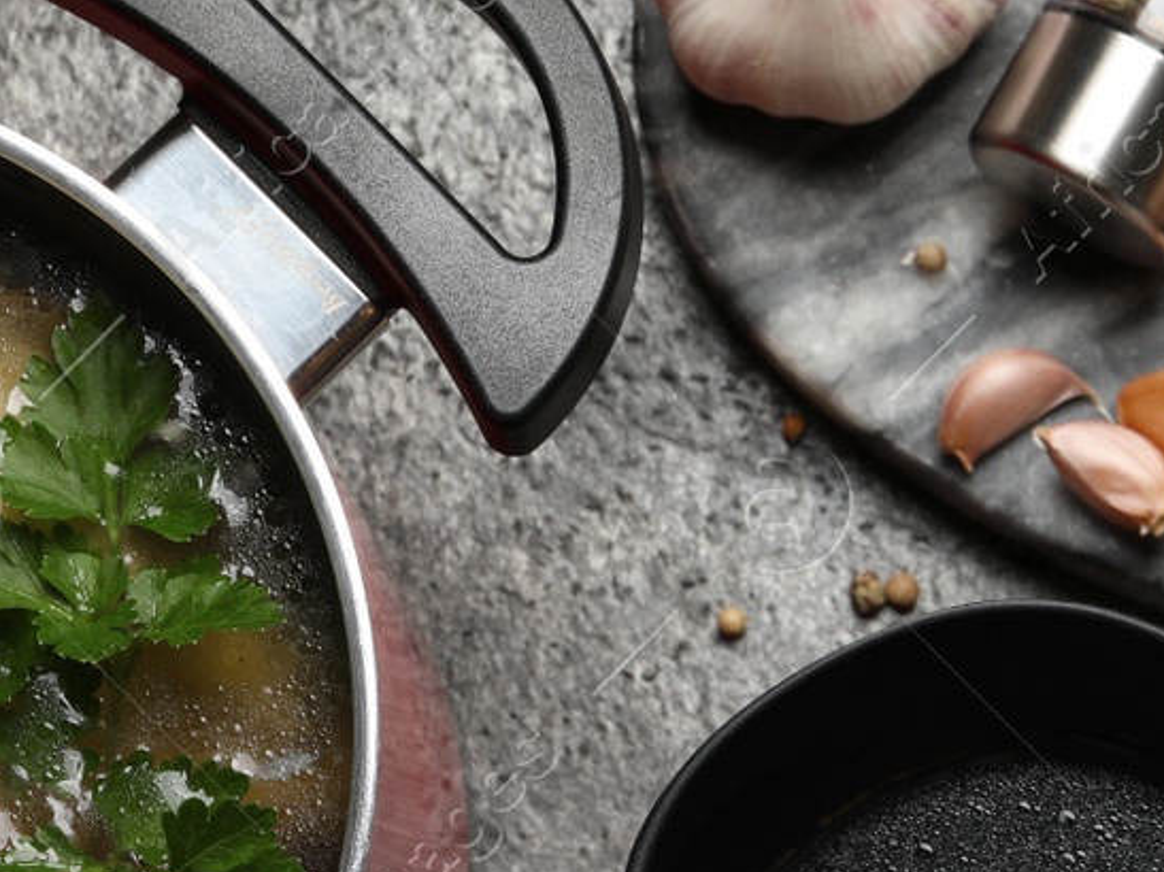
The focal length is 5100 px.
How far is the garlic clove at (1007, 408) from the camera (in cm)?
78.3
